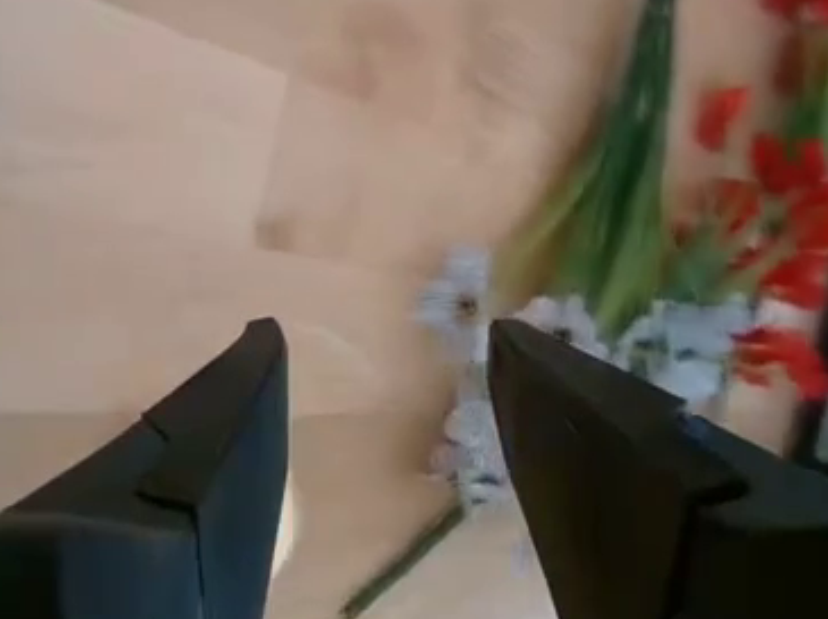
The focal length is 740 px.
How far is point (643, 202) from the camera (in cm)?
28.7
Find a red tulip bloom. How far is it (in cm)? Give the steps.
Location: (722, 103)
Edge pixels: (701, 143), (732, 87)
Apparent span = sqrt((732 - 701)^2 + (143 - 87)^2) = 64 px
Physical span: about 3.0 cm
Distance = focal length * physical span / apparent span = 740 * 3.0 / 64 = 34.7 cm
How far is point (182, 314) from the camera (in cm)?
19.2
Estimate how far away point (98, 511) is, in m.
0.057
